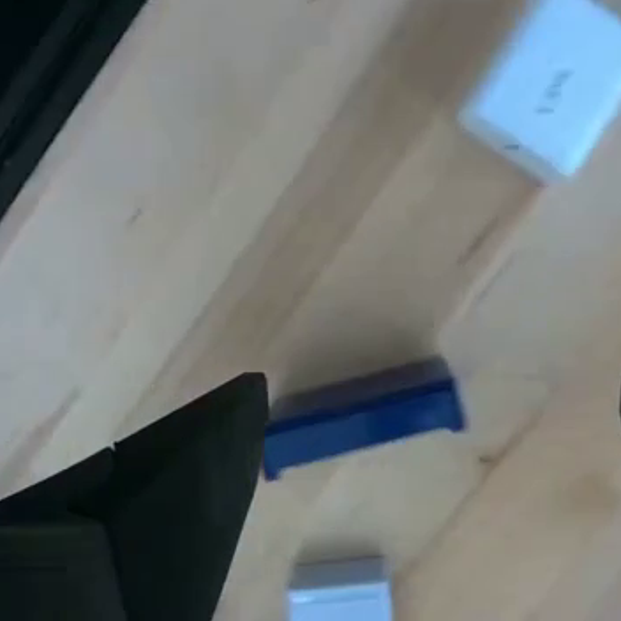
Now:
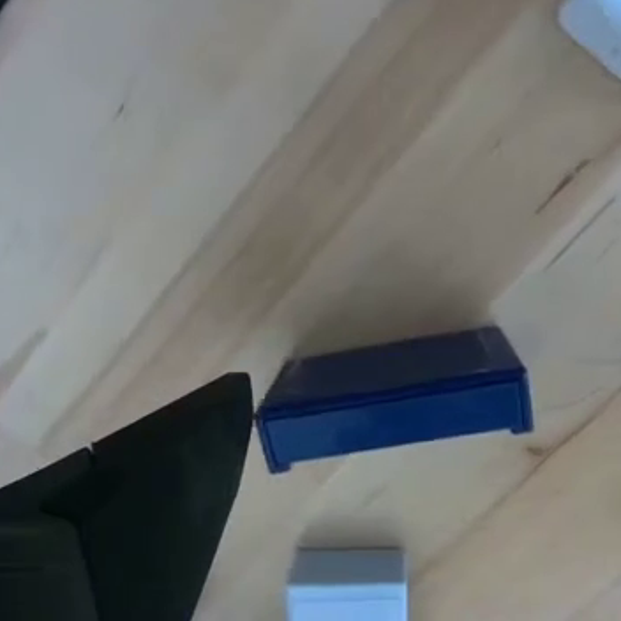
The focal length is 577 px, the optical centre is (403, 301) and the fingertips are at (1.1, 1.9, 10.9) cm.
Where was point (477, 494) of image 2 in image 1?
[441, 502]
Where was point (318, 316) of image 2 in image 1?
[301, 357]
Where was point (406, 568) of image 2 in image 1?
[389, 572]
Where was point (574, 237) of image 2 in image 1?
[491, 281]
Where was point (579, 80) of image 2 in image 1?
[478, 163]
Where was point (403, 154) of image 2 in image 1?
[356, 225]
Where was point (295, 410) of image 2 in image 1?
[283, 426]
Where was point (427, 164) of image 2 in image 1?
[375, 233]
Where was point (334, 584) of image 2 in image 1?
[328, 587]
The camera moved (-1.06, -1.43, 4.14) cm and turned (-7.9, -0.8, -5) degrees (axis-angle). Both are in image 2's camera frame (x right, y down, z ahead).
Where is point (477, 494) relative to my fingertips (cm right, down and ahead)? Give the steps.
Same point in image 1: (441, 502)
Lens distortion: small
With the camera's turn undone = (441, 502) rotated by (7.9, 0.8, 5) degrees = (434, 419)
Parallax in y = 419 − 494 = -75 px
Pixels from centre = 419 − 301 = 118 px
Depth = (focal length × move down − pixels from centre × move ahead) / parallax = (577 × (-1.43) − 118 × 4.14) / (-75) = (-825.11 − 488.52) / (-75) = -1313.63 / (-75) = 17.5 cm
Right of the camera = (x − centre x) × depth / focal length = (477 − 403) × 17.5 / 577 = 2.2 cm
Down from the camera = (y − centre y) × depth / focal length = (494 − 301) × 17.5 / 577 = 5.9 cm
From the fingertips = (right, down, depth) − fingertips = (2.2, 5.9, 17.5) − (1.1, 1.9, 10.9) = (1.1, 4.0, 6.6) cm
Between the fingers? no
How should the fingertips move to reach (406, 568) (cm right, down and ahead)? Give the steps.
Same point in image 1: (389, 572)
Lens distortion: small
With the camera's turn undone = (389, 572) rotated by (7.9, 0.8, 5) degrees = (379, 478)
Parallax in y = 478 − 568 = -90 px
Pixels from centre = 478 − 301 = 177 px
Depth = (focal length × move down − pixels from centre × move ahead) / parallax = (577 × (-1.43) − 177 × 4.14) / (-90) = (-825.11 − 732.78) / (-90) = -1557.89 / (-90) = 17.3 cm
Right of the camera = (x − centre x) × depth / focal length = (406 − 403) × 17.3 / 577 = 0.1 cm
Down from the camera = (y − centre y) × depth / focal length = (568 − 301) × 17.3 / 577 = 8.0 cm
From the fingertips = (right, down, depth) − fingertips = (0.1, 8.0, 17.3) − (1.1, 1.9, 10.9) = (-1.0, 6.1, 6.4) cm
Between the fingers? no
